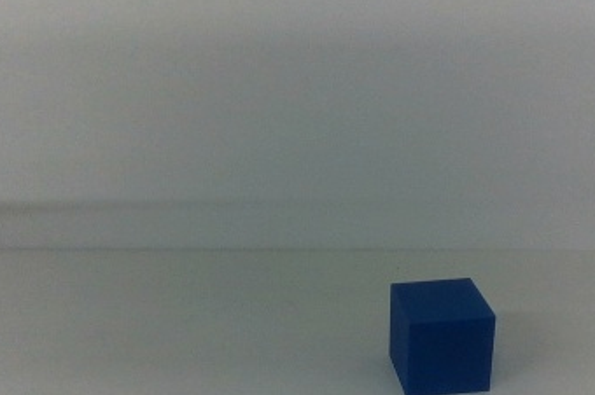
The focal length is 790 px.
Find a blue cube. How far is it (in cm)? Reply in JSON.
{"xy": [441, 317], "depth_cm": 43.8}
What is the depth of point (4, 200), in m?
0.642
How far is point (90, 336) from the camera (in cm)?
53.1
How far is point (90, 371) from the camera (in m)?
0.492
